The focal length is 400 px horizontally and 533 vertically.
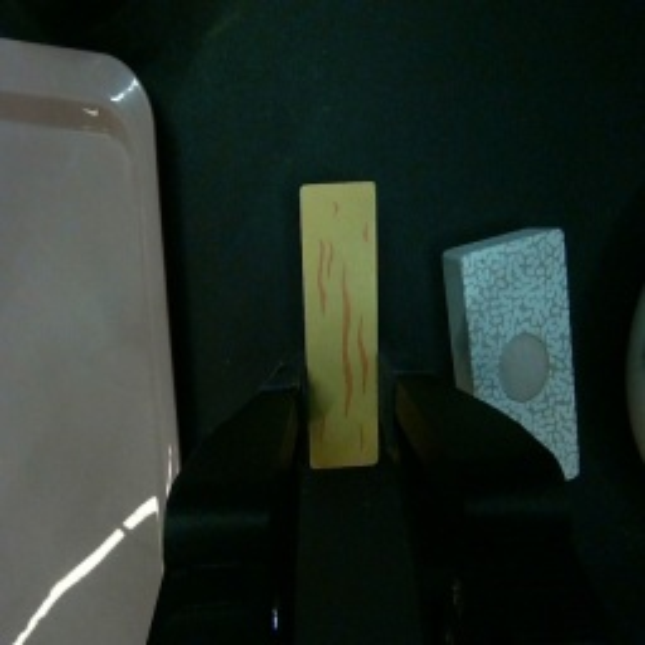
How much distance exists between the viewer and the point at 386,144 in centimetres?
14.2

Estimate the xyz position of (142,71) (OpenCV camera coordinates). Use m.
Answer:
(-0.063, -0.065, 0.136)

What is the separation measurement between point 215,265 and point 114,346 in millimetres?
42

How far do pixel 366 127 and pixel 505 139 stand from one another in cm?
5.1

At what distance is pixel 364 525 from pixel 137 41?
15.8 cm

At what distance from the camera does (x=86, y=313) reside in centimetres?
14.0

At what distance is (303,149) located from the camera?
14.1 cm

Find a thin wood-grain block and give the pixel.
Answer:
[338,316]

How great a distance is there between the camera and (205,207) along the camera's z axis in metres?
0.142

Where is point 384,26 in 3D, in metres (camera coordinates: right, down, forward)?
(0.021, -0.078, 0.138)

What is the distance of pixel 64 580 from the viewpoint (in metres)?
0.149

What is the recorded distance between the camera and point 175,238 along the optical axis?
0.466 feet

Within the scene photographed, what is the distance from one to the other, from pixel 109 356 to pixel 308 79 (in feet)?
0.337

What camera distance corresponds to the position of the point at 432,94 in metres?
0.141

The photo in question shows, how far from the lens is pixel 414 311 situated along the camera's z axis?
14.8 cm
